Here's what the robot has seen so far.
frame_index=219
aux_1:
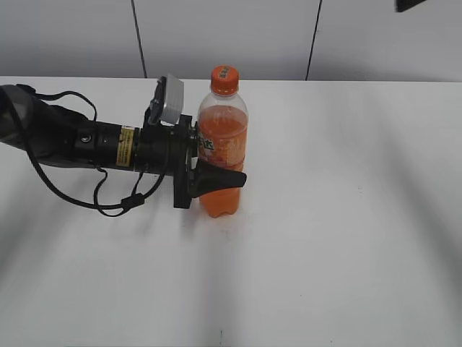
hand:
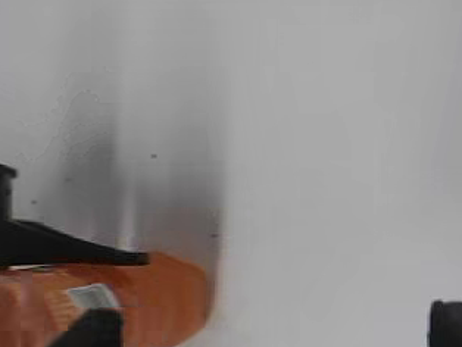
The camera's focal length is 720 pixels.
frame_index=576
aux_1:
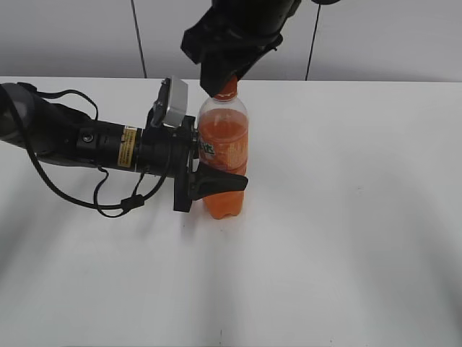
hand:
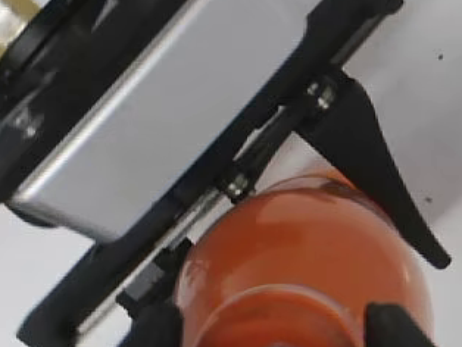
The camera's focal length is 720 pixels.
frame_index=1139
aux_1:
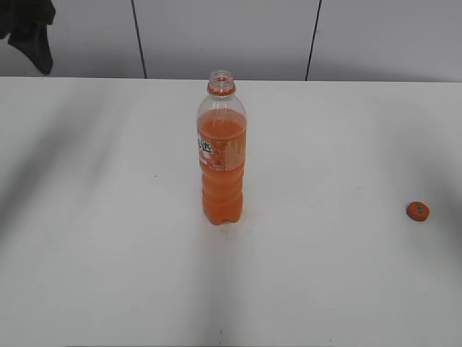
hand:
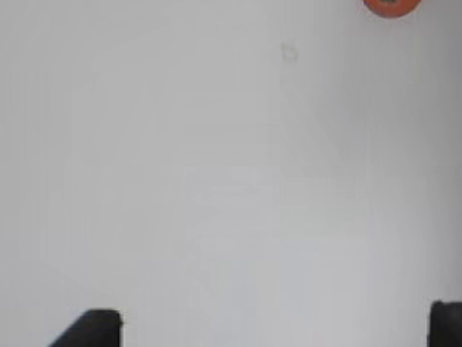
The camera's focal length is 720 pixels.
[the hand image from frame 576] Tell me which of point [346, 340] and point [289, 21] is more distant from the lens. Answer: Point [289, 21]
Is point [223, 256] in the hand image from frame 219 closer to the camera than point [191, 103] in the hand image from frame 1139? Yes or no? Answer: No
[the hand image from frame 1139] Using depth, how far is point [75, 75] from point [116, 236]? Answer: 8.1 centimeters
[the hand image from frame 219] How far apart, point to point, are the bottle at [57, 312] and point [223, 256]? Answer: 16.6 centimeters
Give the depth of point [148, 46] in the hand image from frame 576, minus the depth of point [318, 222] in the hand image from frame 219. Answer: -28.3 centimeters
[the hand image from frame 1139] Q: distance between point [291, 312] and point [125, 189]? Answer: 10.3 centimeters
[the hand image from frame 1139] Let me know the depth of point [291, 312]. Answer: 34.8 centimeters
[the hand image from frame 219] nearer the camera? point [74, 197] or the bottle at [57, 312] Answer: The bottle at [57, 312]
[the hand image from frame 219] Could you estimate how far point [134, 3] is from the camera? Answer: 48.9 centimeters
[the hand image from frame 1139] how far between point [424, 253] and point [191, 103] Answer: 13.1 centimeters
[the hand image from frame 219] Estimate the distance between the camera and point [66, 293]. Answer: 30.9 centimeters
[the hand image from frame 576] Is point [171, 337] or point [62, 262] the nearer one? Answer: Point [171, 337]
